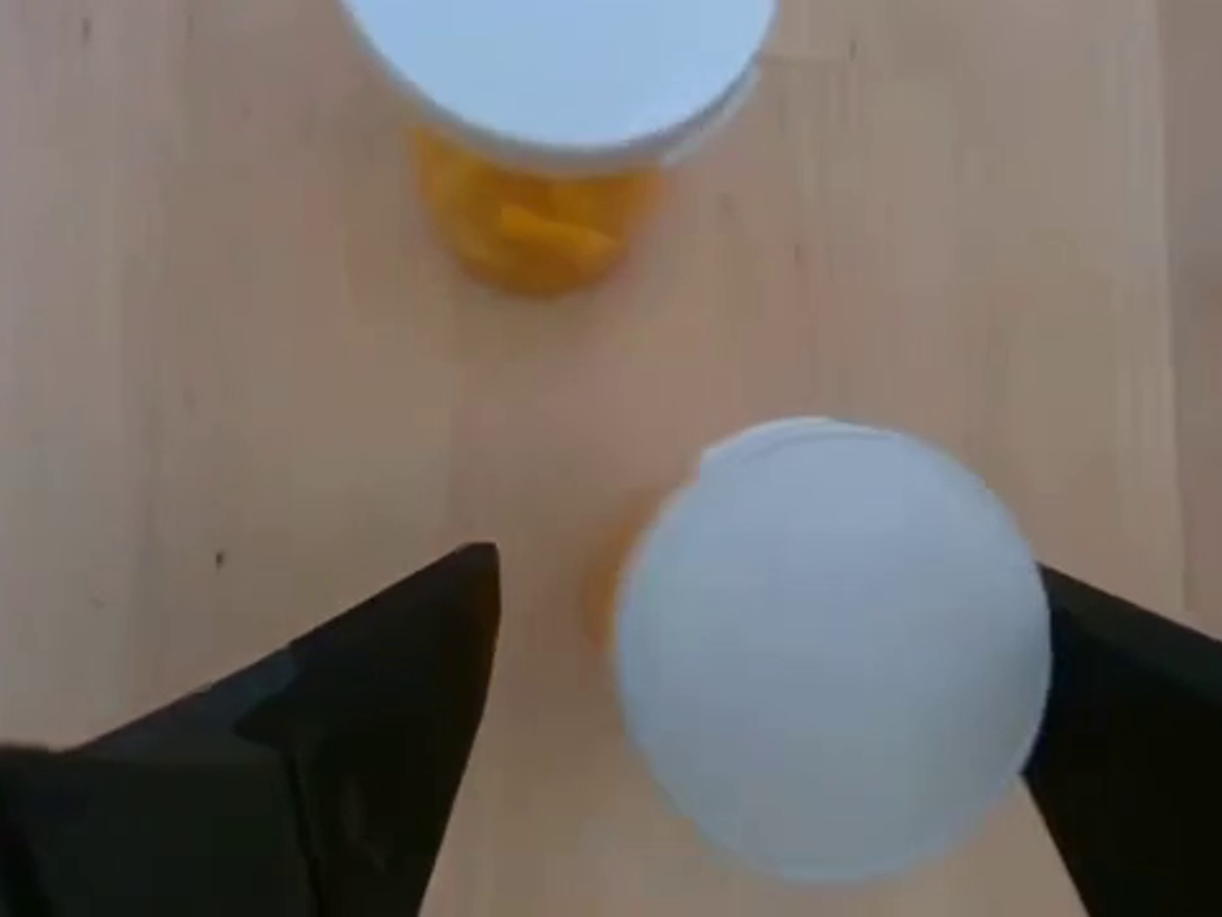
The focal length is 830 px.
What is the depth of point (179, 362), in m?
0.13
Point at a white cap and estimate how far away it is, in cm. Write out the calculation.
Position in the image: (831, 638)
Edges: (678, 492), (989, 804)
Span in pixels = √((989 − 678)² + (804 − 492)²) = 441 px
Real span ≈ 4.0 cm
Depth = focal length × real span / span in pixels = 830 × 4.0 / 441 = 7.5 cm
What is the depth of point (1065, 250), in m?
0.16
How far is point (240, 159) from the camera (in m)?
0.13
